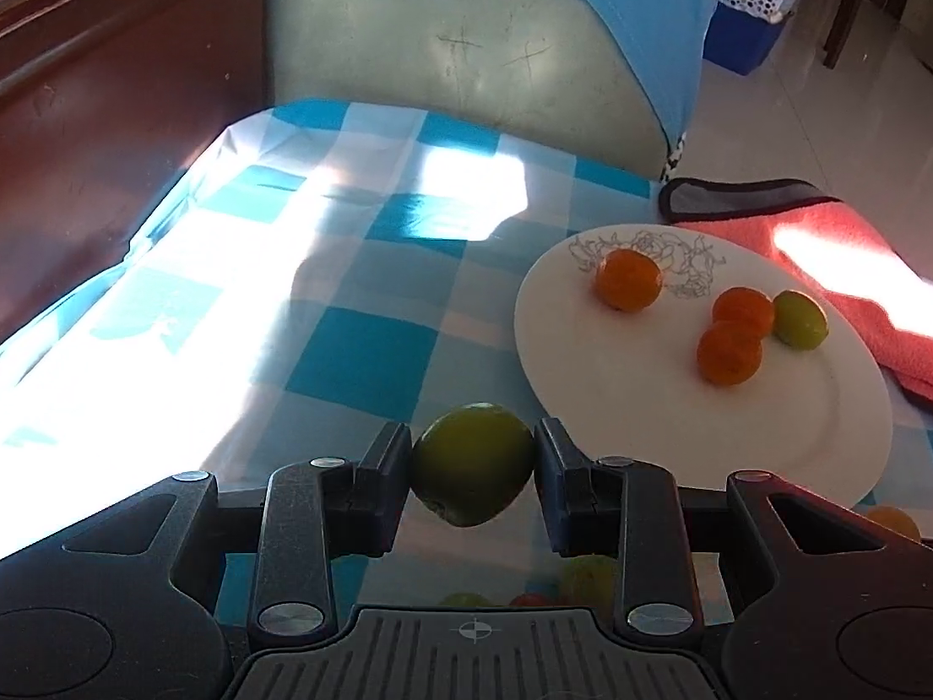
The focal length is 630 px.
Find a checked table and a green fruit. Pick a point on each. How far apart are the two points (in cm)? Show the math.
Checked table: at (342, 343), depth ~ 28.4 cm
Green fruit: at (473, 463), depth ~ 13.5 cm
Difference across the image ~ 6.2 cm
Depth difference = 28.4 - 13.5 = 14.9 cm
Straight-line distance = sqrt(difference across the image**2 + depth difference**2) = sqrt(6.2**2 + 14.9**2) = 16.1 cm
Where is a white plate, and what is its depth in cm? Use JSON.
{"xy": [654, 419], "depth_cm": 26.9}
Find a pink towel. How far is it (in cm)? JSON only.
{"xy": [899, 292], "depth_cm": 34.4}
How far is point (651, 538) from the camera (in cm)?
7.8
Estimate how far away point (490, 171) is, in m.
0.416
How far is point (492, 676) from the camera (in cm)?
5.2
